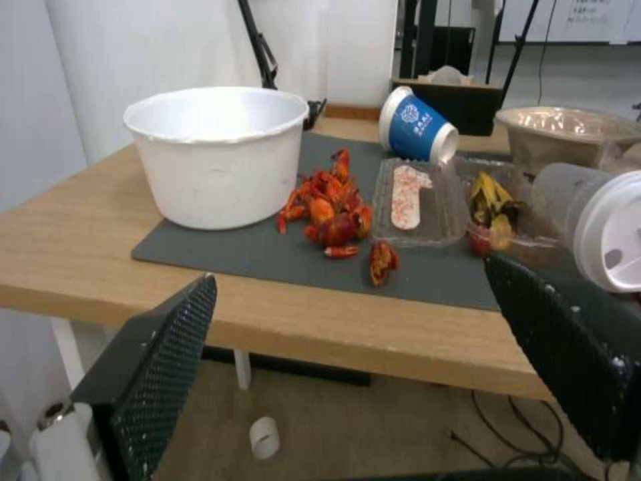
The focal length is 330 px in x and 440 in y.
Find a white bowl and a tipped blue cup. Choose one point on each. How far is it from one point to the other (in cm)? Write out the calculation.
White bowl: at (216, 153), depth ≈ 30.6 cm
Tipped blue cup: at (418, 127), depth ≈ 49.6 cm
Offset in the image plane ≈ 25.5 cm
Depth offset = 49.6 - 30.6 = 19.0 cm
Total distance = √(offset in the image plane² + depth offset²) = √(25.5² + 19.0²) = 31.8 cm
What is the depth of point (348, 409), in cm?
103.3
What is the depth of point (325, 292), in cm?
28.3
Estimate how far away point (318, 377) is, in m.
1.119
